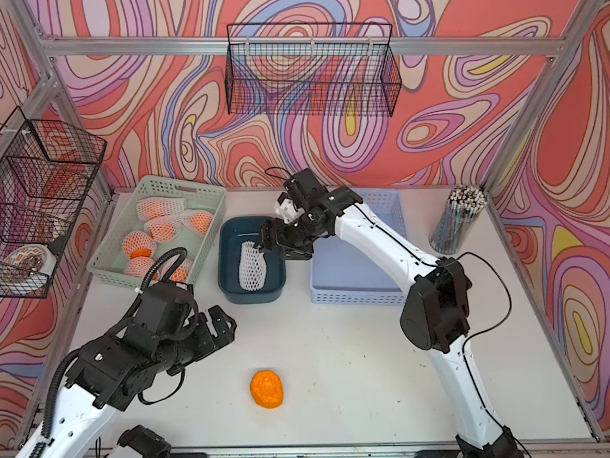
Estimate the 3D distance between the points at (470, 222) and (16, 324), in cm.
106.2
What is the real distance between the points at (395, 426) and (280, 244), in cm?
44.8
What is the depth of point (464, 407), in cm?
63.4
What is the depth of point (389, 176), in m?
1.242
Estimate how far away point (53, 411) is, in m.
0.444
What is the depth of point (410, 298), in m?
0.580
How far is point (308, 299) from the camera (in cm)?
98.0
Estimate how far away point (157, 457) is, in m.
0.646
